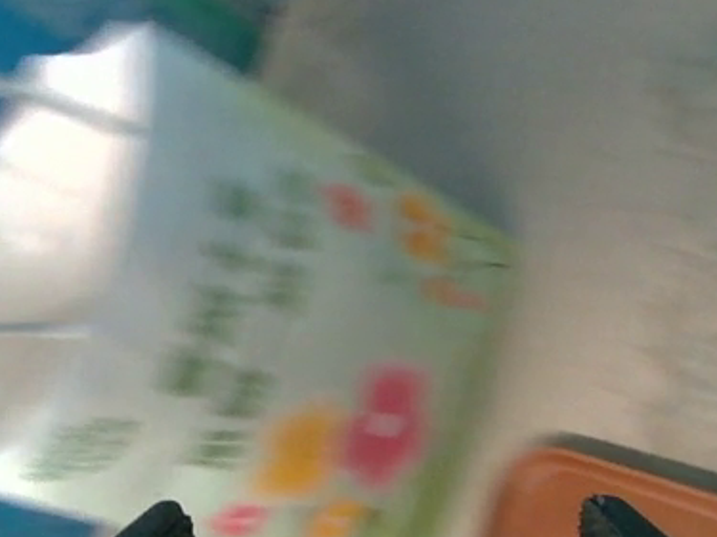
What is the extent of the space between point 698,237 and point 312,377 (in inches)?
8.28

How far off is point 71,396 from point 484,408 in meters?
0.257

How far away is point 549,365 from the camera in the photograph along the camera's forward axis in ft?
1.354

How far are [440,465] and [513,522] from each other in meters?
0.049

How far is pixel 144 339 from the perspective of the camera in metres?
0.255

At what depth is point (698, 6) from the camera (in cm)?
43.2

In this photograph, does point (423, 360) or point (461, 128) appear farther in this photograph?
point (461, 128)

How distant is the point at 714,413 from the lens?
0.339m

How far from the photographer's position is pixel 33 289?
1.339ft

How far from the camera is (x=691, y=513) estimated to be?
32.8 cm

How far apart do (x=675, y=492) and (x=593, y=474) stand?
0.043m

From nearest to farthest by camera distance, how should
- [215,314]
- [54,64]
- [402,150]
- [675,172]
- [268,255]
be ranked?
[215,314], [268,255], [54,64], [675,172], [402,150]

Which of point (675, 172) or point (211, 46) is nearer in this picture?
point (675, 172)

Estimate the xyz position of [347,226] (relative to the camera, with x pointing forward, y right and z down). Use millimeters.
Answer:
(336, -5, -19)

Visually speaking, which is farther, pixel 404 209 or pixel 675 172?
pixel 675 172

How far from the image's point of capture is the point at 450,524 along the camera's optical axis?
0.420m

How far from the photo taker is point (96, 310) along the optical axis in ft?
0.795

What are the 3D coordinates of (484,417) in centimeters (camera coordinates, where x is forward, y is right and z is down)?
(43.2, 7.3, 8.7)

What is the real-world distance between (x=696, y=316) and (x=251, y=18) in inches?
25.48

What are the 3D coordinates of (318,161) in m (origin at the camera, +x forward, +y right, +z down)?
(0.333, -0.018, -0.047)

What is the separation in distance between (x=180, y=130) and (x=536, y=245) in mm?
249

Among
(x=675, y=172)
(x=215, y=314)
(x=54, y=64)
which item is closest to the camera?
(x=215, y=314)

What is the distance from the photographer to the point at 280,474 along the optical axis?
1.049 feet
